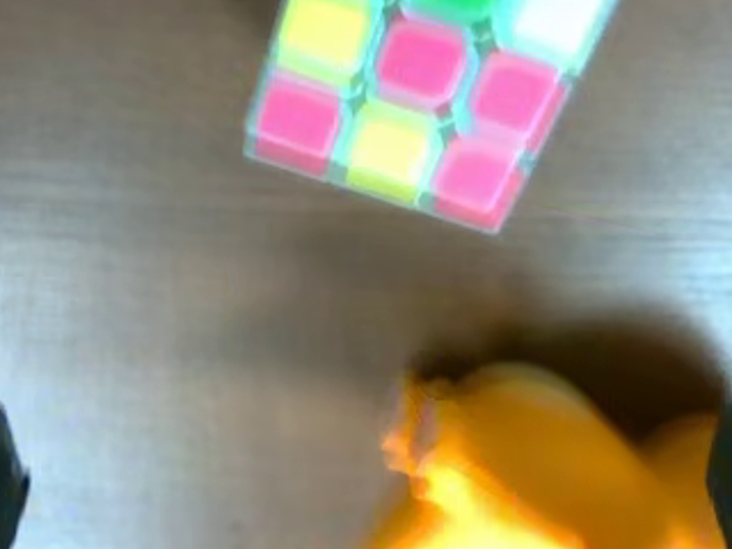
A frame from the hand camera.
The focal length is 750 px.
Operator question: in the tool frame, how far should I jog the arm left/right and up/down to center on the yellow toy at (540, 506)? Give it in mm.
right: 45; down: 94
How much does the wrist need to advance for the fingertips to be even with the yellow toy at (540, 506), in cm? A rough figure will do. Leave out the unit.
7
